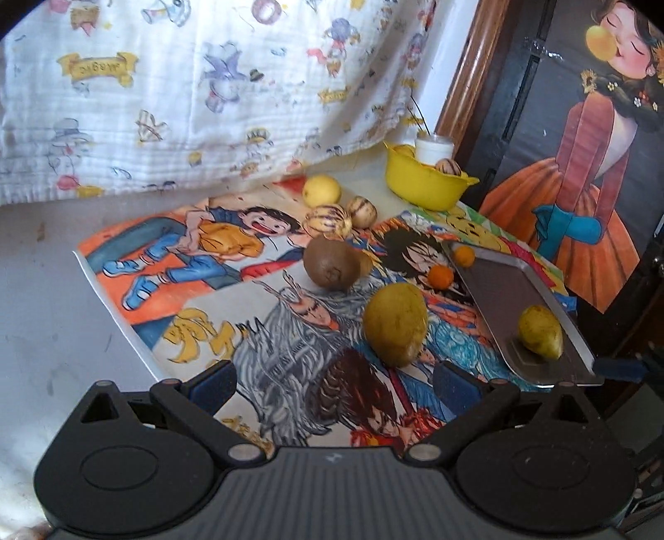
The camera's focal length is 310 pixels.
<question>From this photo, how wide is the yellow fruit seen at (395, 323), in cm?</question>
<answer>5.1 cm</answer>
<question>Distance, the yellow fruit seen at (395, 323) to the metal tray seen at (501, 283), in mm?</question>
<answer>308 mm</answer>
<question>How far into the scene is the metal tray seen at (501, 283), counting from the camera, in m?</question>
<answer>0.442 m</answer>
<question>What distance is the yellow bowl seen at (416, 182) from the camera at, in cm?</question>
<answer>57.4 cm</answer>
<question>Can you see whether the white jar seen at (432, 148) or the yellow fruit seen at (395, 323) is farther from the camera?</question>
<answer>The white jar</answer>
